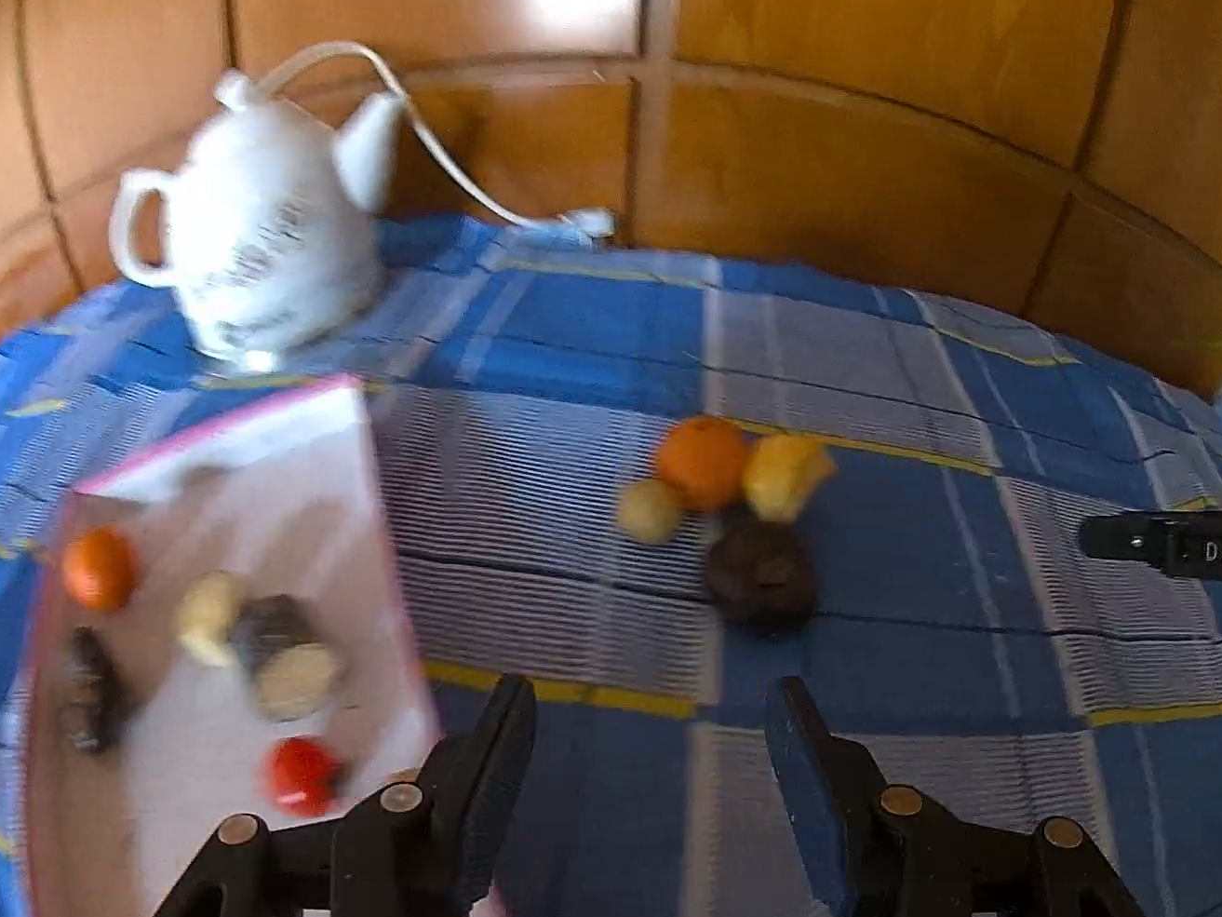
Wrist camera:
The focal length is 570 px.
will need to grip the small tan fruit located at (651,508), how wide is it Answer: The small tan fruit located at (651,508): about 26 mm.
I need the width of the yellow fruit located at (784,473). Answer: Around 30 mm, I'd say.
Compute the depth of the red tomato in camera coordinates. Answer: It's 135 mm away.
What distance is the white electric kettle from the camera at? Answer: It's 244 mm away.
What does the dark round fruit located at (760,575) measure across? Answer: About 44 mm, judging by the image.
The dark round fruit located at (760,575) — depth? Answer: I'd estimate 202 mm.
